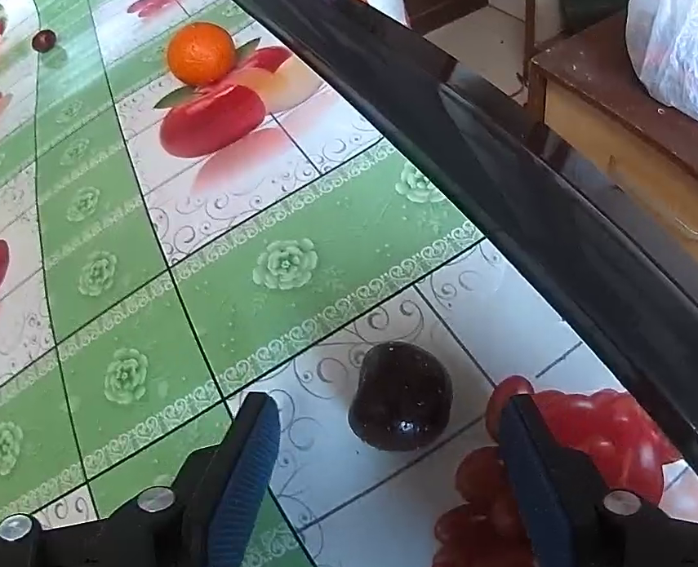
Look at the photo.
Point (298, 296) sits 15.9 cm from the camera.
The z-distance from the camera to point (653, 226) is 14.2 cm.
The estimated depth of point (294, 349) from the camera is 15.0 cm.
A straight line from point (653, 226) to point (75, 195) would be 24.7 cm long.
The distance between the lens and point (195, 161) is 20.7 cm.
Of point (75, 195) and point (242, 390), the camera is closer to point (242, 390).
